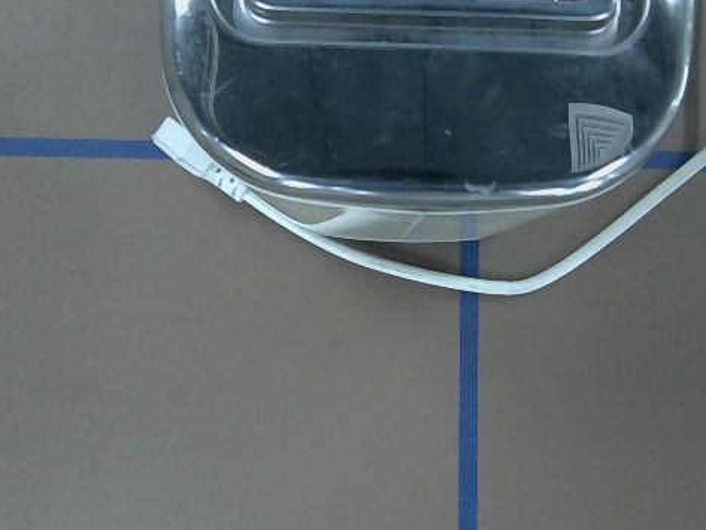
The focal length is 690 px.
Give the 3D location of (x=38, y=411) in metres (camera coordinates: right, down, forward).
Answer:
(-0.166, 0.077, 0.377)

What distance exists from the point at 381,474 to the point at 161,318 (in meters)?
0.143

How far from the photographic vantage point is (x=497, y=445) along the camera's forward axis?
36.9cm

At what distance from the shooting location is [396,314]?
0.373m

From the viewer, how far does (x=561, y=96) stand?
19.0 cm

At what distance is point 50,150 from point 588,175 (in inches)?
11.82

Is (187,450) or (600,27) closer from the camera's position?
(600,27)

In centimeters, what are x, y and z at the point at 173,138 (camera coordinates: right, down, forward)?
(-9.2, -6.5, 36.0)

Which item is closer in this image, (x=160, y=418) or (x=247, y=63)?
(x=247, y=63)

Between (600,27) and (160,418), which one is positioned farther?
(160,418)

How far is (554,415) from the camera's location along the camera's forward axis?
369 millimetres

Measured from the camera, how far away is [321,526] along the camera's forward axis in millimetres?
370

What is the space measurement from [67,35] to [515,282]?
278mm

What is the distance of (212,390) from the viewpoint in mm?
374

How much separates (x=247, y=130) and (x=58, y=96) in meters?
0.236

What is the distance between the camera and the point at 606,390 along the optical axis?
369mm

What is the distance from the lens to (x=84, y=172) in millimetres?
380

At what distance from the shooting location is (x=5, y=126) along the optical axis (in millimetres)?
382

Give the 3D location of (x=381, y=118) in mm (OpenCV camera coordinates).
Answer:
(8, -40, 191)

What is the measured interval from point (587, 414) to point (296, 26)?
0.884 feet

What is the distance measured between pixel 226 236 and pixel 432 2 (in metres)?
0.214
